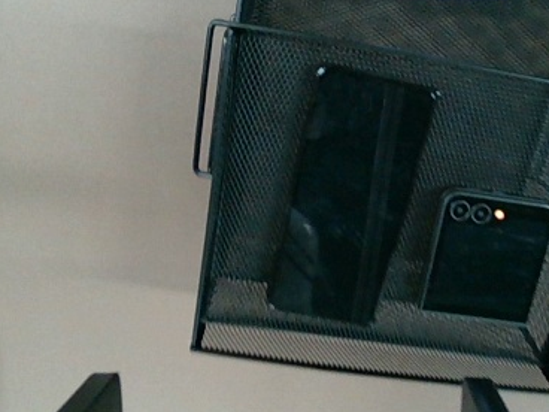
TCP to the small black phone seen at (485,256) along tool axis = 19.7 cm
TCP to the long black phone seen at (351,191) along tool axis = 18.6 cm
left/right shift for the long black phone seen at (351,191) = right by 2.2 cm
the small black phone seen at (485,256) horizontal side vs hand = right
